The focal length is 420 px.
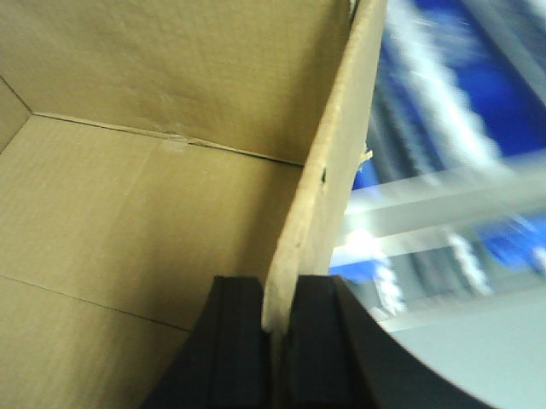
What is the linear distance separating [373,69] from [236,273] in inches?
6.51

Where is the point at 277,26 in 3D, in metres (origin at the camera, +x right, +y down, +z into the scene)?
(0.003, -0.090, 0.234)

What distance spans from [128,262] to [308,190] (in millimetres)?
236

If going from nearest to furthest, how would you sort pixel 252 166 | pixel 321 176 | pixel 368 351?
pixel 368 351 < pixel 321 176 < pixel 252 166

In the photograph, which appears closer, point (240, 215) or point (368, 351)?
point (368, 351)

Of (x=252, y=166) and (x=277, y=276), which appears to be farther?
(x=252, y=166)

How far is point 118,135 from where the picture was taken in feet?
1.210

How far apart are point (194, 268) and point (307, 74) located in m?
0.157

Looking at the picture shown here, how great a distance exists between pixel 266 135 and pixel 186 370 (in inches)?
10.40

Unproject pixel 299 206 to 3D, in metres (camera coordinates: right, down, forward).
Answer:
(0.007, 0.004, 0.111)

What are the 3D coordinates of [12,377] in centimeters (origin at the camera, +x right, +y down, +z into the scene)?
(-17.2, 12.5, 28.1)

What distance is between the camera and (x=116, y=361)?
0.913 ft

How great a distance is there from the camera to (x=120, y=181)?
13.64 inches

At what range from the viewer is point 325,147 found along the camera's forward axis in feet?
0.403

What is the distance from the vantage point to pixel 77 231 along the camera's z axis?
1.085 feet

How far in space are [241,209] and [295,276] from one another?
228 mm

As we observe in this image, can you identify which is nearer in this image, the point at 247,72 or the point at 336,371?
the point at 336,371

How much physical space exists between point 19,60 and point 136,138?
0.107 m

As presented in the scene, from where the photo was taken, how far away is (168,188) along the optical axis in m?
0.335

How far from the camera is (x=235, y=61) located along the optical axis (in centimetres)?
26.9

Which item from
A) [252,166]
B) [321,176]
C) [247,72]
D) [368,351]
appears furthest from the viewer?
[252,166]

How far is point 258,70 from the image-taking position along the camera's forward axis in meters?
0.271

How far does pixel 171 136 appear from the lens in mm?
360
